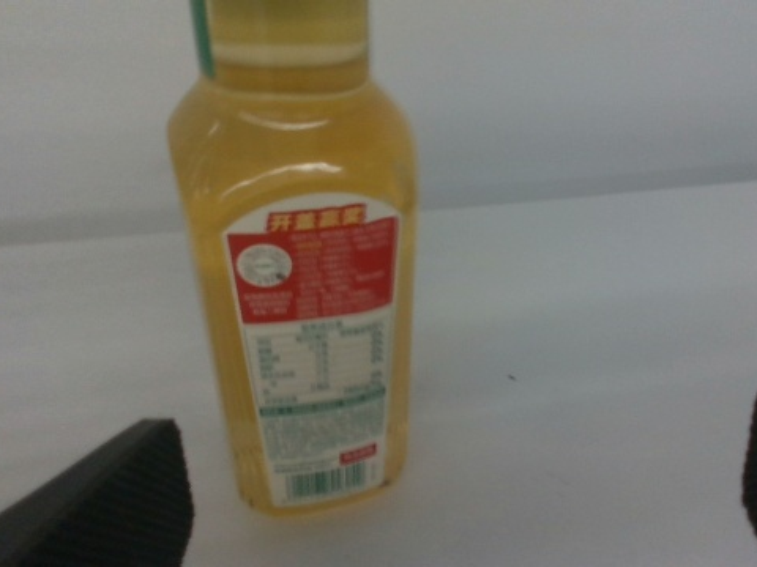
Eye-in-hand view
Operator: How far must the fingertips go to be at the juice bottle near (305, 270)? (Unit: millimetres)
Robot: 80 mm
